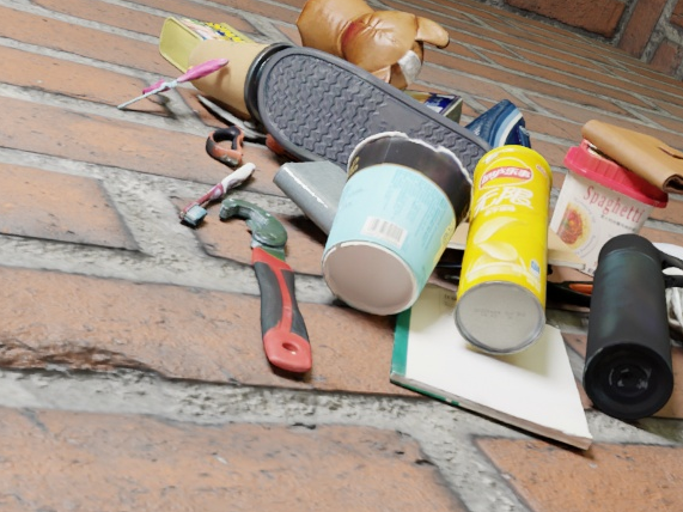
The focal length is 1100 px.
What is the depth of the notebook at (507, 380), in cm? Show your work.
Edge pixels: (393, 334), (582, 402)
Actual size across the view ≈ 15.8 cm
Size in the image = √((582 - 393)² + (402 - 334)²) = 201 px
Depth = focal length · actual size / size in the image = 1100 · 15.8 / 201 = 86.5 cm
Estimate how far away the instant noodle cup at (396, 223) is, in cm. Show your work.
Edge pixels: (424, 141), (366, 313)
Actual size across the view ≈ 14.4 cm
Size in the image = √((424 - 366)² + (313 - 141)²) = 182 px
Depth = focal length · actual size / size in the image = 1100 · 14.4 / 182 = 87.0 cm
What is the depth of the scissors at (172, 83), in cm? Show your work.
Edge pixels: (118, 105), (228, 61)
Actual size across the view ≈ 12.4 cm
Size in the image = √((228 - 118)² + (105 - 61)²) = 118 px
Depth = focal length · actual size / size in the image = 1100 · 12.4 / 118 = 115.6 cm
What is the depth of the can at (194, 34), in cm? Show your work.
Edge pixels: (161, 28), (254, 42)
Actual size across the view ≈ 11.7 cm
Size in the image = √((254 - 161)² + (42 - 28)²) = 94 px
Depth = focal length · actual size / size in the image = 1100 · 11.7 / 94 = 136.9 cm
